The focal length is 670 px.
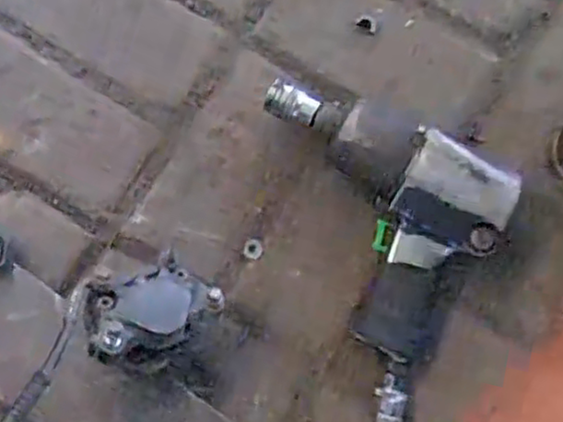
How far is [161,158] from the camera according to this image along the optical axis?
0.571 metres

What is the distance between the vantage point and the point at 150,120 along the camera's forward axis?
22.60 inches

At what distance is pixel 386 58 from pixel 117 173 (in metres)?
0.257

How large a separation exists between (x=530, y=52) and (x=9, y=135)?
0.461m

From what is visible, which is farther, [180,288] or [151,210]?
[151,210]

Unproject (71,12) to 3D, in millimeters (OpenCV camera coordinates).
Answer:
(-192, -182, 583)

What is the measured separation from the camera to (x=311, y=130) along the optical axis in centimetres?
56.7

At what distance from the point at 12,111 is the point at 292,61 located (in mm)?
254

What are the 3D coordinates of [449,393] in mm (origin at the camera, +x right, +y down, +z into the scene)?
(127, 139, 555)

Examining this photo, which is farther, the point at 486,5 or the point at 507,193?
the point at 486,5

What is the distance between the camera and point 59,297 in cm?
54.1

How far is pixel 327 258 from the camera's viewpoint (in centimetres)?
57.1

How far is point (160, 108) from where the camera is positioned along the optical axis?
577 mm

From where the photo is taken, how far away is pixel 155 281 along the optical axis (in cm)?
50.6

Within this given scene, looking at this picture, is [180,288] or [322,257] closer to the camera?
[180,288]

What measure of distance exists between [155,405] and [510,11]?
0.451 metres

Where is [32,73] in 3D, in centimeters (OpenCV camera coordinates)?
(-22.1, -12.2, 56.4)

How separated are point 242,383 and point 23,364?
17.7 cm

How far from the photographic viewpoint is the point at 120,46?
57.8 centimetres

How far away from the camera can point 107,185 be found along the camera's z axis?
564mm

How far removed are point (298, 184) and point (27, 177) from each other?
0.235 m
